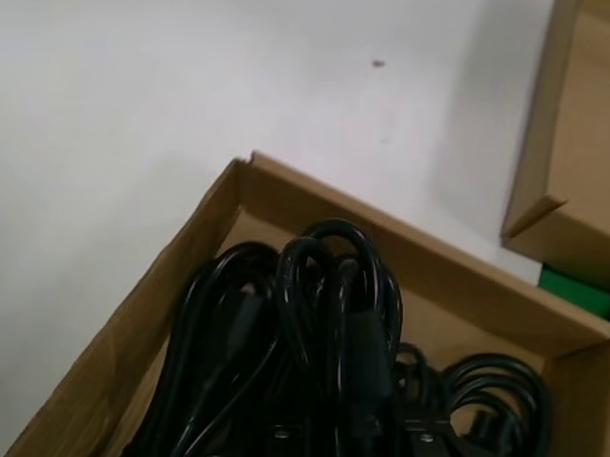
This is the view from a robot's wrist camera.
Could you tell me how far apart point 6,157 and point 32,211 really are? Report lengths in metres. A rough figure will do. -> Roughly 0.03 m.
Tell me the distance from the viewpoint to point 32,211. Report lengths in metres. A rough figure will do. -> Roughly 0.27 m from the viewpoint.
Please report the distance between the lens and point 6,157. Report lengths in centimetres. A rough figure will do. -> Approximately 28 cm.
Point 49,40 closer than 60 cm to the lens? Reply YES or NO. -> YES.
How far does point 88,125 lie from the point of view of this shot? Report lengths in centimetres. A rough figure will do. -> Depth: 29 cm.
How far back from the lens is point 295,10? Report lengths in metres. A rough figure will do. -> Looks like 0.34 m.
